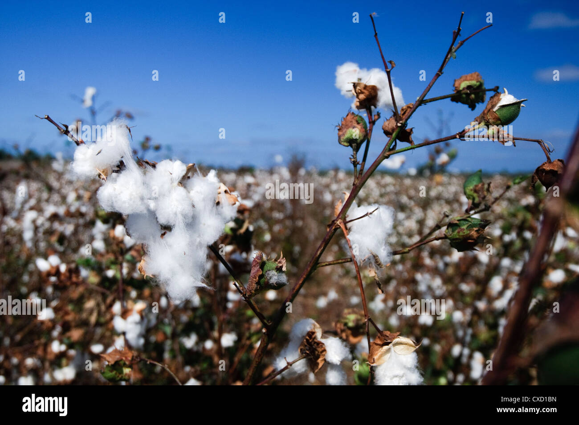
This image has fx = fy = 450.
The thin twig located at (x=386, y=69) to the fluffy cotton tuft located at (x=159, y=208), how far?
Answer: 20 centimetres
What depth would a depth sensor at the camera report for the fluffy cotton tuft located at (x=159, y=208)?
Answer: 33 centimetres
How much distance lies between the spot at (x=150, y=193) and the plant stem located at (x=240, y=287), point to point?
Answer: 10 centimetres
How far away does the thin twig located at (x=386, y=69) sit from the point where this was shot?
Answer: 35 centimetres
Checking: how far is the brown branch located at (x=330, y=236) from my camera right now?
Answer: 35 centimetres
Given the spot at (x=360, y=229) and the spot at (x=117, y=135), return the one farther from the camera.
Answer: The spot at (x=360, y=229)
